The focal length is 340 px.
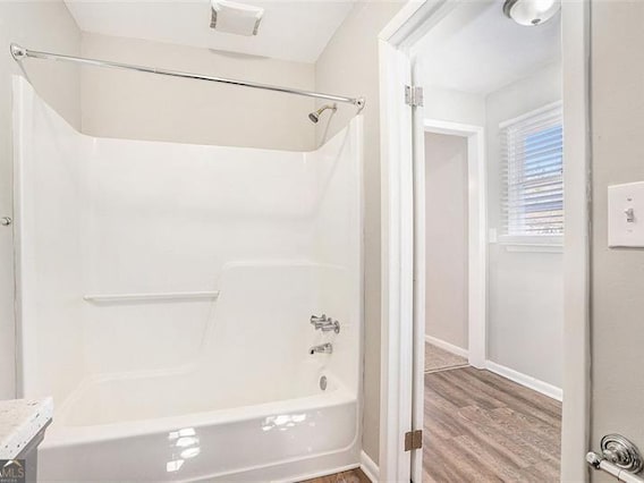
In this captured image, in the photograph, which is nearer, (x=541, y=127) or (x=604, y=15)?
(x=604, y=15)

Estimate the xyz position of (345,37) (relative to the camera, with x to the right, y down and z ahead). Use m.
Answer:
(0.14, -1.20, 2.01)

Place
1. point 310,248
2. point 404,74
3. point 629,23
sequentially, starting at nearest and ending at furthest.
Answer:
point 629,23
point 404,74
point 310,248

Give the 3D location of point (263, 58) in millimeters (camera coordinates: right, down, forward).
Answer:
(-427, -1338, 2492)

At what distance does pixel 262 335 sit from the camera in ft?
7.54

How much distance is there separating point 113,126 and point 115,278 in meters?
0.99

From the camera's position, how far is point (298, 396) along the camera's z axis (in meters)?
2.23

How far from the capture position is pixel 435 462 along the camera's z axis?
5.98 ft

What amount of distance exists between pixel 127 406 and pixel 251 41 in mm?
2422

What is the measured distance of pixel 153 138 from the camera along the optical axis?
7.50ft

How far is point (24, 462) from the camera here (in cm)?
40

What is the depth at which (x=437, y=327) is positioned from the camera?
3.76 metres

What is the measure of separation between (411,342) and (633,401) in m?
0.92

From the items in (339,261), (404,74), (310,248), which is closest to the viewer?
(404,74)

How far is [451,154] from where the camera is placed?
346 centimetres

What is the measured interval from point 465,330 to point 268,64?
9.61 ft

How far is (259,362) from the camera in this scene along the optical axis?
2280 mm

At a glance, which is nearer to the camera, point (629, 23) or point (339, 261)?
point (629, 23)

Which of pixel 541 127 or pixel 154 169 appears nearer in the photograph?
pixel 154 169

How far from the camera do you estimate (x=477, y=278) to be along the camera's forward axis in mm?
3082

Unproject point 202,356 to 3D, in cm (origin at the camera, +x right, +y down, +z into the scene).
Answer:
(-78, 75, 221)

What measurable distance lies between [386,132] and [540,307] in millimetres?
2036

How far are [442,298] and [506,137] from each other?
1682mm
